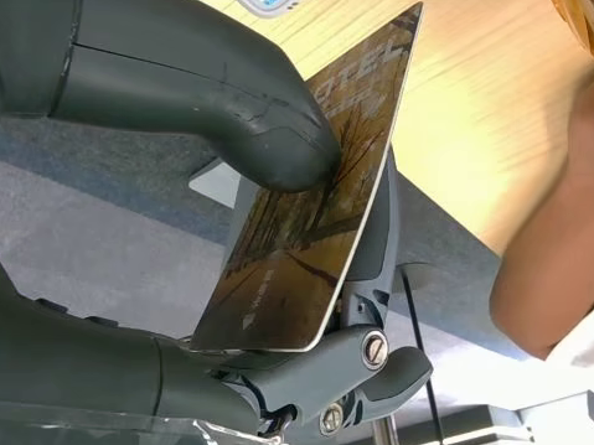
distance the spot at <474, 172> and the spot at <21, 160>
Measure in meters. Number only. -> 1.39
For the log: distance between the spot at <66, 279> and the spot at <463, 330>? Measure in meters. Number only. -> 2.23
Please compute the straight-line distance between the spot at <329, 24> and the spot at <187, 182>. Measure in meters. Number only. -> 1.42
